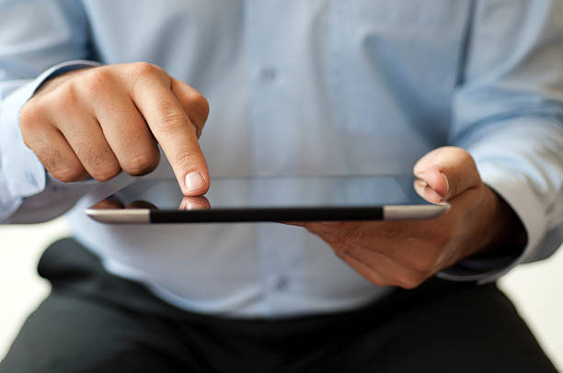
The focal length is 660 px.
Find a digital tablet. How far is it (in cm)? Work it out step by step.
Location: (268, 200)
Endpoints: (86, 211), (444, 203)
Span in pixels = sqrt((444 - 86)^2 + (211 - 203)^2) = 358 px
Real span: about 18.5 cm
Distance from the camera = focal length * real span / span in pixels = 660 * 18.5 / 358 = 34.1 cm
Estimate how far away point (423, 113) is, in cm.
50.5
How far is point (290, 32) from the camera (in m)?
0.463
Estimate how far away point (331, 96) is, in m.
0.482
